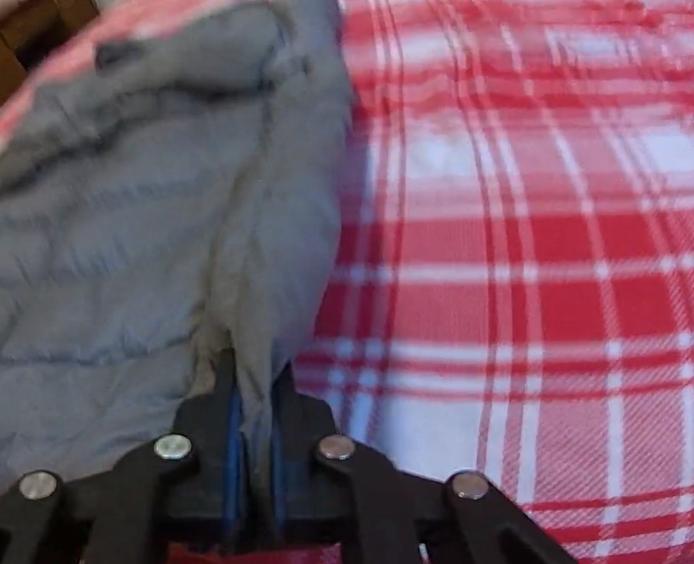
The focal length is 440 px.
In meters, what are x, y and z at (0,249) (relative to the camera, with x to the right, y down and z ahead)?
(-0.252, -0.021, 0.245)

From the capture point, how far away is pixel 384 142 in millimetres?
274

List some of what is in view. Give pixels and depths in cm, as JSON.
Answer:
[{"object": "cover", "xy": [581, 210], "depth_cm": 21.0}]

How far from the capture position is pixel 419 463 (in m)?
0.158

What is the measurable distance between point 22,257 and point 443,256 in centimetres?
27.0

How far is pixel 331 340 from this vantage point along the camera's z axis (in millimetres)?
197

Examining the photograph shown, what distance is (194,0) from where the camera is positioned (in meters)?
0.706

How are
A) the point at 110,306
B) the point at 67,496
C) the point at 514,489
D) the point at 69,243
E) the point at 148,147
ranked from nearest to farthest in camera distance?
the point at 67,496
the point at 514,489
the point at 110,306
the point at 69,243
the point at 148,147

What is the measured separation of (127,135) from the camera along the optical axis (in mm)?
307

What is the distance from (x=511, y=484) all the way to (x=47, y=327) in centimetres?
24.2

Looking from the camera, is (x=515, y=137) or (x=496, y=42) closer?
(x=515, y=137)

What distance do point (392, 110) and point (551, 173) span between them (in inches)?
4.93

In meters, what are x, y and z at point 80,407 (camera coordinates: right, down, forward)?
(-0.120, 0.062, 0.169)

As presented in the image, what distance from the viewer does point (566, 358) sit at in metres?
0.169

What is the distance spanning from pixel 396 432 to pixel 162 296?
12.8 centimetres

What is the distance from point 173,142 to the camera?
0.937ft

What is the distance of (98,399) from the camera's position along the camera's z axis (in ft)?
0.563

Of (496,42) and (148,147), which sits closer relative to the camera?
(148,147)
